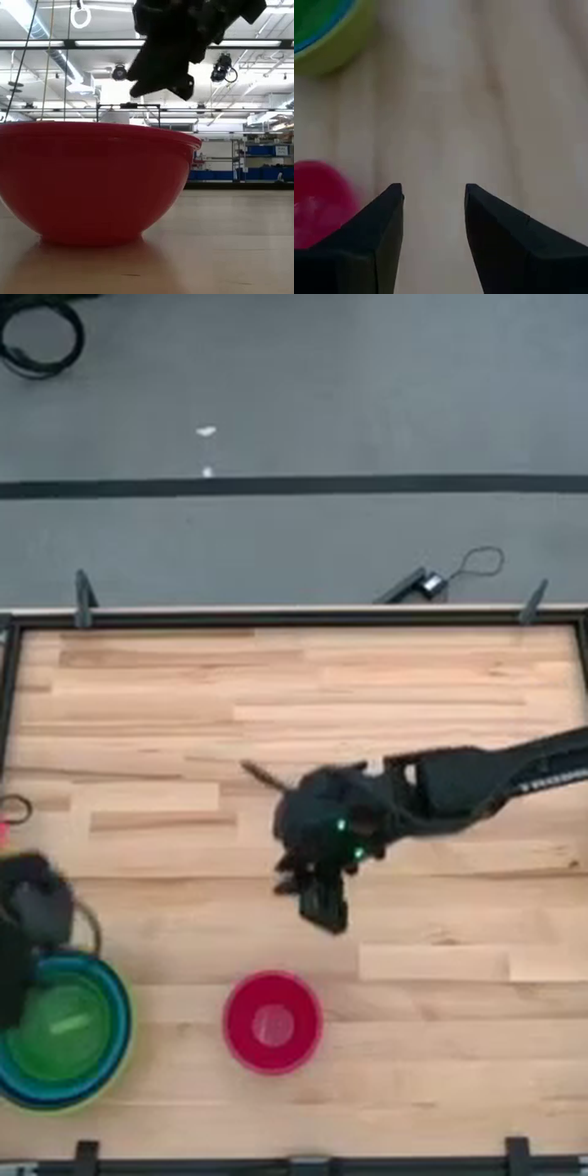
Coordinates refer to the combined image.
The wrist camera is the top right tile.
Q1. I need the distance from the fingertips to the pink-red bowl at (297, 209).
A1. 19.9 cm.

